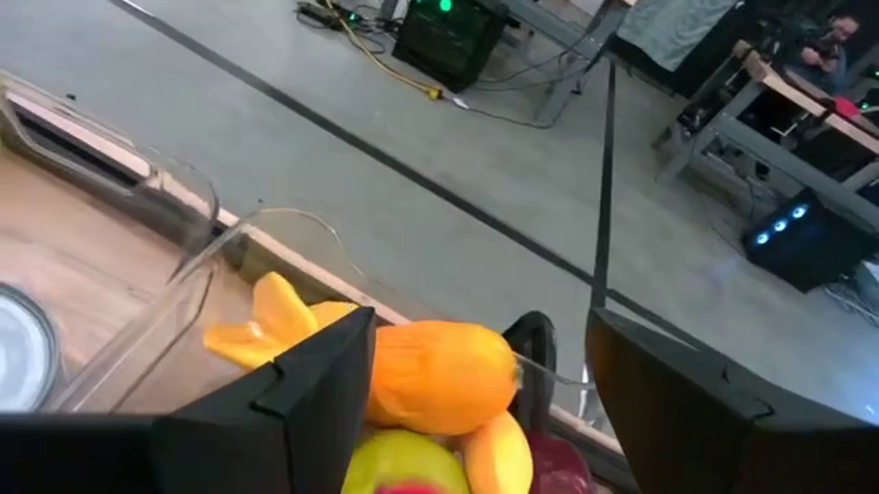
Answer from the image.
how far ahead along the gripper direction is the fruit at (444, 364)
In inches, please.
2.9 in ahead.
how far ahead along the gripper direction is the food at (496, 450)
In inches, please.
2.7 in ahead.
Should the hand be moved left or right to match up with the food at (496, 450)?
It's right for the food at (496, 450).
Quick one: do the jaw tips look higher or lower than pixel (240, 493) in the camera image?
In the camera image, the jaw tips appear higher than pixel (240, 493).
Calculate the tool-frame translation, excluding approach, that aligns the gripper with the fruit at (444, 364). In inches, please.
Move the gripper 0.3 in to the left and 2.5 in down.
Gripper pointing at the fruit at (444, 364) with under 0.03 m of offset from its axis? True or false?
False.
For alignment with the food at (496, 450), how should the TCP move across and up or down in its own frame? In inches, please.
In the gripper's frame, pointing the fingers straight at the food at (496, 450) calls for a shift of 0.6 in to the right and 4.3 in down.
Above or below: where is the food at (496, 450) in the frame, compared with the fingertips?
In the frame, the food at (496, 450) is below the fingertips.
